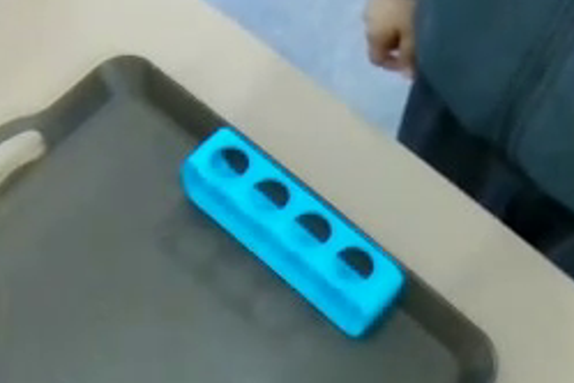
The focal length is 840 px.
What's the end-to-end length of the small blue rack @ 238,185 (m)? Approximately 0.174m
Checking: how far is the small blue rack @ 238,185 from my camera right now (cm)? Approximately 57.2cm
